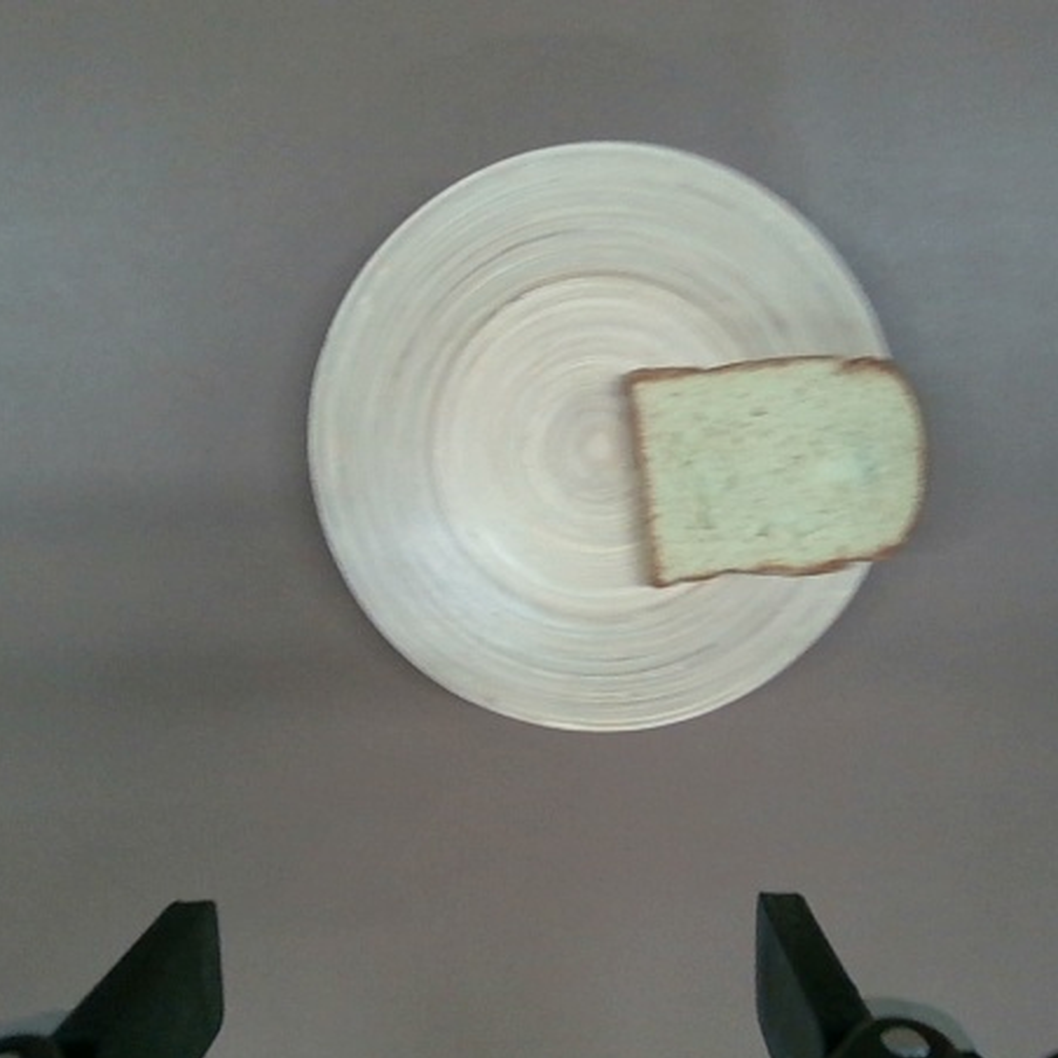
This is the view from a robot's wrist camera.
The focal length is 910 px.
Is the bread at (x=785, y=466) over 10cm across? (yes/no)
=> yes
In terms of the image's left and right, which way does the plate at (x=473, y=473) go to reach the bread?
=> right
